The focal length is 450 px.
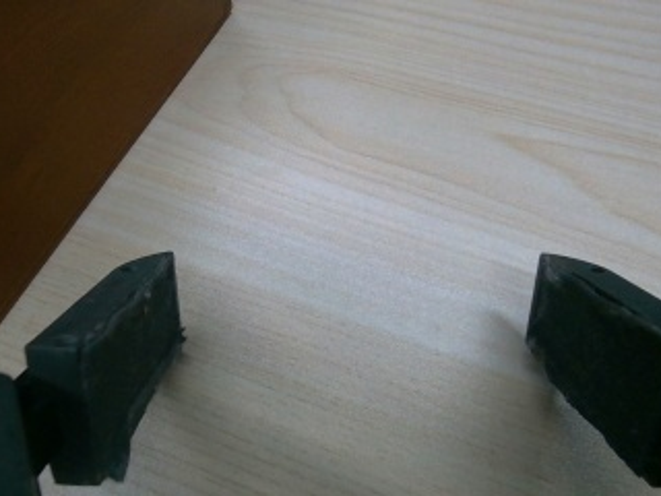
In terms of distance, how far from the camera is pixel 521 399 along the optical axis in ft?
0.317

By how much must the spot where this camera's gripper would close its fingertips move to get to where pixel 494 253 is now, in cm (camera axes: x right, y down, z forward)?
(3.6, -0.5, 0.2)

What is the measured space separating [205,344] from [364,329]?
0.037 m

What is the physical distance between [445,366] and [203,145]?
89 mm

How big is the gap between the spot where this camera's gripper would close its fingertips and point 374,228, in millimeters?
14

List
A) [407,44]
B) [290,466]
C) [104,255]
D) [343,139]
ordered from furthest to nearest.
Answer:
[407,44], [343,139], [104,255], [290,466]

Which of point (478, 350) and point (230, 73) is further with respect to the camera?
point (230, 73)

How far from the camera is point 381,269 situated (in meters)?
0.112

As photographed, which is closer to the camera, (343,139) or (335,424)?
(335,424)

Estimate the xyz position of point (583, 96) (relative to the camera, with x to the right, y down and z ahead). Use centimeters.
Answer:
(7.9, -4.8, 14.3)

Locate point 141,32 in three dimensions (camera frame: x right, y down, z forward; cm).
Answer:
(-5.1, -5.8, 11.8)

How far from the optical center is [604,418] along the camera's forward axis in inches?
2.86

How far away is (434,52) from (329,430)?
12.5 centimetres

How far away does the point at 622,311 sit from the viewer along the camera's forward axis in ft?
0.225

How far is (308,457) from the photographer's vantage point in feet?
0.296

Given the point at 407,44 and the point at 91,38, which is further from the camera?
the point at 407,44

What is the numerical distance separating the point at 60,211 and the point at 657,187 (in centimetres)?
15.9

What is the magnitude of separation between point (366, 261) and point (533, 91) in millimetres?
82

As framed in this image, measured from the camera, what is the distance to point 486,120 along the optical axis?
0.450ft

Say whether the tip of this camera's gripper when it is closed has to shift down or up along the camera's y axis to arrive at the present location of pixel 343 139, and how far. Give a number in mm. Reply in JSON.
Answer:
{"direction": "up", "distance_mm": 38}

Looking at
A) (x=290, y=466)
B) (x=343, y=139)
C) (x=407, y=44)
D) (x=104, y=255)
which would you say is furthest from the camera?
(x=407, y=44)

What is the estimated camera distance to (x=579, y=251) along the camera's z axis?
0.115 meters

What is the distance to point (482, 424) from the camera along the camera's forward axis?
94 mm

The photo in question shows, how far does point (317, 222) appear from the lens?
0.389 ft

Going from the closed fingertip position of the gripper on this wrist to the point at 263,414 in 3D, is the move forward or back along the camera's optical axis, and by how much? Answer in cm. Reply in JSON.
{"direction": "back", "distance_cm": 1.8}

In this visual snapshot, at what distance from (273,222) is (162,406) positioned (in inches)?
2.03

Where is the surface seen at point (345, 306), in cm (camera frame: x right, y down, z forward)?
(0.4, 1.4, 10.7)
